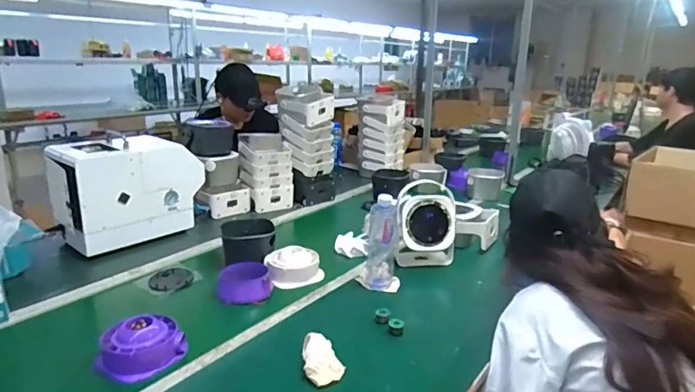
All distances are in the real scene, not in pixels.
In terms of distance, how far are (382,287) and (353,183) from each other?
1349 mm

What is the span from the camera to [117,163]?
127.7cm

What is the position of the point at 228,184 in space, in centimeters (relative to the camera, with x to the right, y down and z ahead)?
(-43.3, -4.1, 171.4)

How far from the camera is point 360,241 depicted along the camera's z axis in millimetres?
1404

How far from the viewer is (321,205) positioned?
6.016 feet

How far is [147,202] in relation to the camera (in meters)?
1.376

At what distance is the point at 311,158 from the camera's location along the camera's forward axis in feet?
5.794

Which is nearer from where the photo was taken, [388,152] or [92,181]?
[92,181]

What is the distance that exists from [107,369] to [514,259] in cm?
81.4

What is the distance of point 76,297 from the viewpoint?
3.671 feet

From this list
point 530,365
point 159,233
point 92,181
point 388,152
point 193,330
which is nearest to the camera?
point 530,365

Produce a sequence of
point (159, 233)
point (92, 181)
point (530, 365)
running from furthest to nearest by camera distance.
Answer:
point (159, 233), point (92, 181), point (530, 365)

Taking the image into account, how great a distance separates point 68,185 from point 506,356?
1137 mm

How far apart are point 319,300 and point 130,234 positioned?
63.6 cm

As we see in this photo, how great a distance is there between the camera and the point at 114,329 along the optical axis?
87.4cm

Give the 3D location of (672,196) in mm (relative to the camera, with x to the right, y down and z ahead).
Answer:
(1389, 0, 2003)

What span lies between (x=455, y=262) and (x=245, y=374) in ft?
2.357

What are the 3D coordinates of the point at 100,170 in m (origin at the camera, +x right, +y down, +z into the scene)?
(-0.659, -0.067, 1.256)

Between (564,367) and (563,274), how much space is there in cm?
16.3

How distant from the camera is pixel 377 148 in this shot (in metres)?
2.155

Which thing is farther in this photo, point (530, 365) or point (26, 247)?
point (26, 247)

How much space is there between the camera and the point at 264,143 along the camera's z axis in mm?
1751

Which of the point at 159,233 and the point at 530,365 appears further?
the point at 159,233
